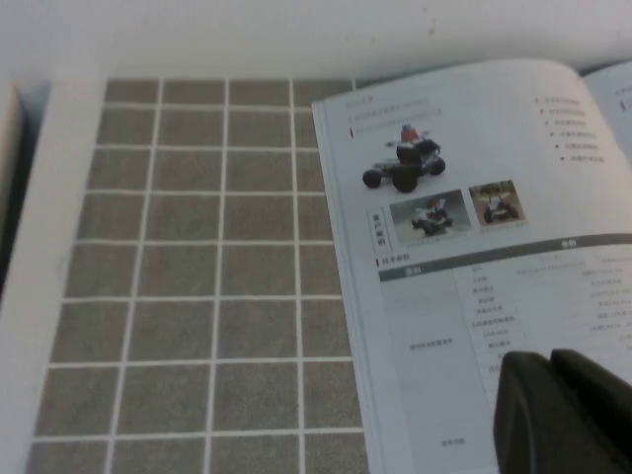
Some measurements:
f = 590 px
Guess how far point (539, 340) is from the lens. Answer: 0.339 metres
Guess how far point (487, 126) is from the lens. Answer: 0.423 metres
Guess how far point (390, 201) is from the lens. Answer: 0.404 metres
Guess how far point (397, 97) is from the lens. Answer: 0.452 metres
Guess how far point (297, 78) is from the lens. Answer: 0.475 metres
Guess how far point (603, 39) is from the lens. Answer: 0.471 metres
